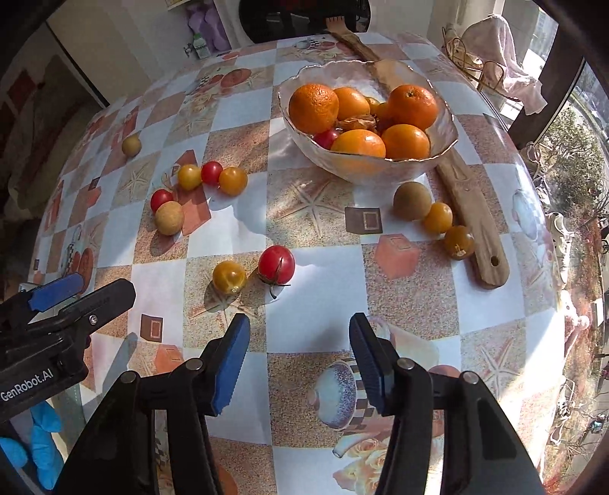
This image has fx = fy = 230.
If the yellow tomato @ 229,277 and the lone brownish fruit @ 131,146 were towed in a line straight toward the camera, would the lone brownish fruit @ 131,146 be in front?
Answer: No
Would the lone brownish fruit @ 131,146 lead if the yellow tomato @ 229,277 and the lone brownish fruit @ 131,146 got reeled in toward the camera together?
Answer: No
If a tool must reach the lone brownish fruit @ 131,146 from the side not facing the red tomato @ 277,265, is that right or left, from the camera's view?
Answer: Left
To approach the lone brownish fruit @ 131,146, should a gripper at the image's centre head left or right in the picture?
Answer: Left
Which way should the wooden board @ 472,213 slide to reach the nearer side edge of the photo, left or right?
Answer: Right
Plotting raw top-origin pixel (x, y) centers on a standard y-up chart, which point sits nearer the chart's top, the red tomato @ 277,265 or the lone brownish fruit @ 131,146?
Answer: The red tomato
